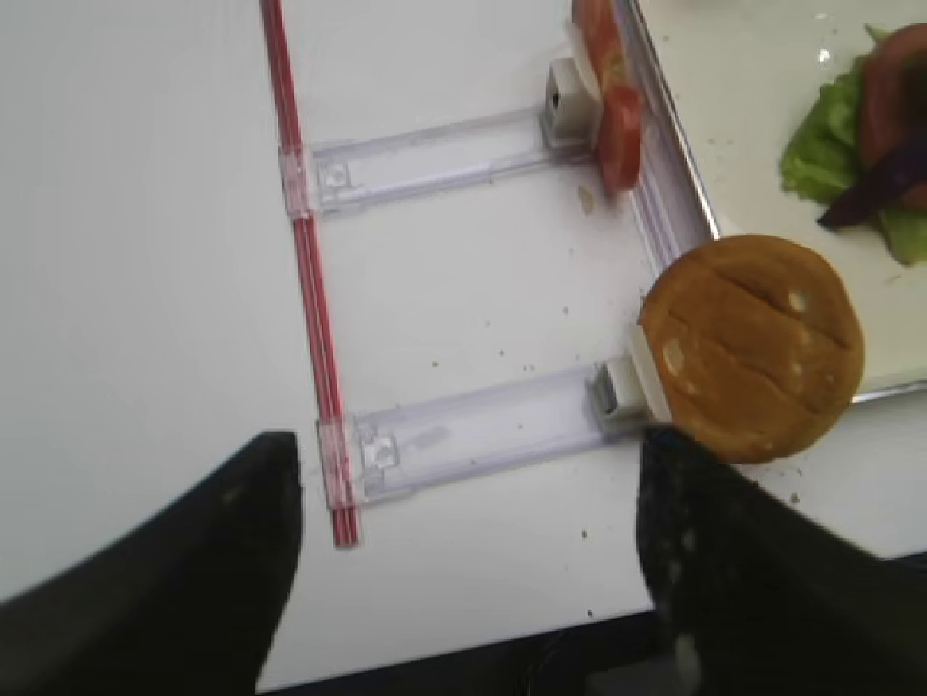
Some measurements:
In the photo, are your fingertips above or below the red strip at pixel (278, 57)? Below
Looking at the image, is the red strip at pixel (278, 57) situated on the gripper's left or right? Left
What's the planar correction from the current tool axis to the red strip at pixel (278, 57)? 97 mm left, 59 mm up
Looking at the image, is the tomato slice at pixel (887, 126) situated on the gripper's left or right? Right
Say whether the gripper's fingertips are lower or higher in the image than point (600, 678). Higher
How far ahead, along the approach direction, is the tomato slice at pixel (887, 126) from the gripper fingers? ~213 mm
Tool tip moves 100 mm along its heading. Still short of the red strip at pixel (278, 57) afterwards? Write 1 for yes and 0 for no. 1
